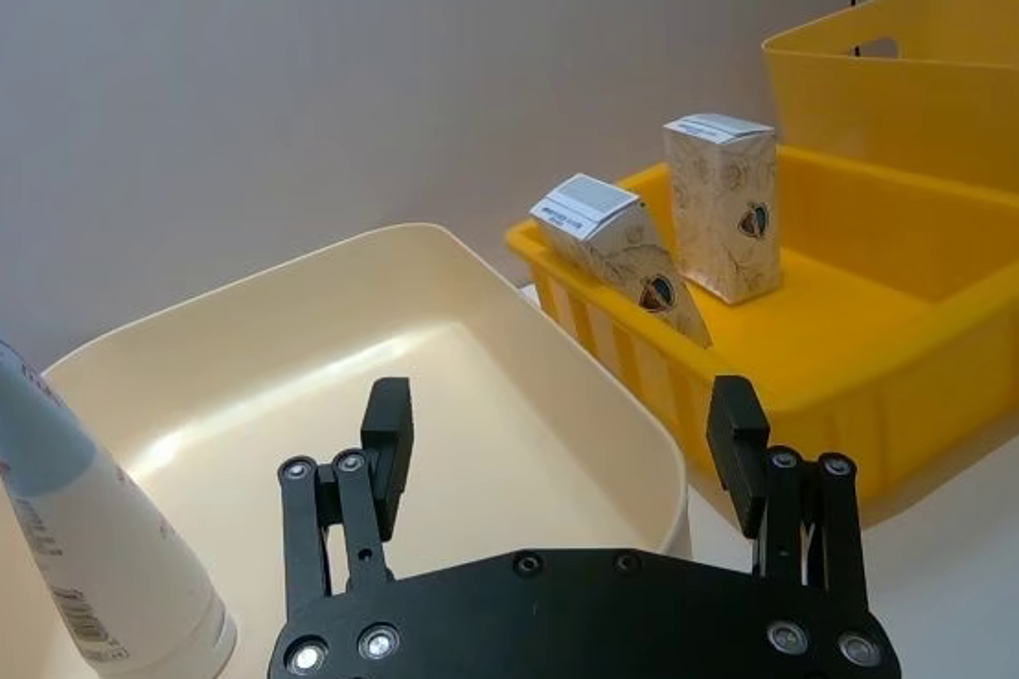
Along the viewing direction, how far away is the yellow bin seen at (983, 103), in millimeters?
354
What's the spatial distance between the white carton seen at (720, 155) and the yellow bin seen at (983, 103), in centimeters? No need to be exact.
13
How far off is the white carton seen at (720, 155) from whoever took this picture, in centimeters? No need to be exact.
38
